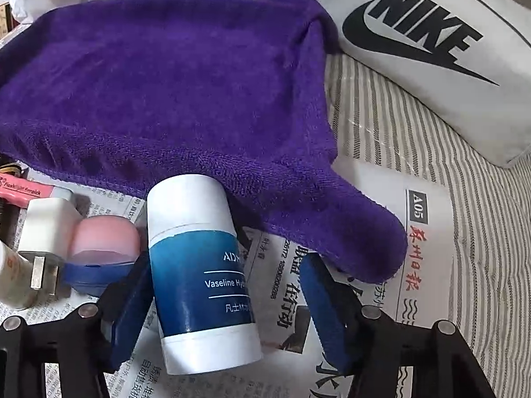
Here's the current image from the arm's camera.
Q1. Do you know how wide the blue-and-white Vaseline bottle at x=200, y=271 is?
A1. Around 3.3 cm, I'd say.

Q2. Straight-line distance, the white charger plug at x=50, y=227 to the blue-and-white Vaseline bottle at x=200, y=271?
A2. Looks like 7.3 cm.

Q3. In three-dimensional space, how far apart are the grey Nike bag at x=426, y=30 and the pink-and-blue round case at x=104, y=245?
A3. Looks like 26.1 cm.

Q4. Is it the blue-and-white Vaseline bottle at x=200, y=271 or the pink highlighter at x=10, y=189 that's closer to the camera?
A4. The blue-and-white Vaseline bottle is nearer.

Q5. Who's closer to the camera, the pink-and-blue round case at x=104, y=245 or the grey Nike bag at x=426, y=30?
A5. The closer one is the pink-and-blue round case.

